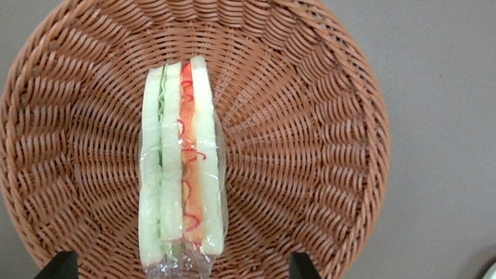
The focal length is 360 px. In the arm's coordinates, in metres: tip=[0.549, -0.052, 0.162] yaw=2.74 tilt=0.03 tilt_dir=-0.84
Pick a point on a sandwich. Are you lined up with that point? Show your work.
Sandwich: pixel (182, 166)
Going straight down, the gripper lands at: (192, 225)
Error right in the image ≈ -0.008 m
Error up in the image ≈ 0.028 m
Image right, in the arm's axes = (cos(yaw), sin(yaw)) = (cos(2.74), sin(2.74)) = (-0.920, 0.391)
Image up, in the arm's axes = (-sin(yaw), cos(yaw)) = (-0.391, -0.920)
Move = error right · image right + error up · image up = -0.008 · (-0.920, 0.391) + 0.028 · (-0.391, -0.920) = (-0.004, -0.029) m
Target = tip + move = (0.549, -0.052) + (-0.004, -0.029) = (0.545, -0.081) m
Distance to move = √((-0.004)² + (-0.029)²) = 0.029 m
Lined up (within 0.02 m)? 0.029 ≥ 0.02, so no
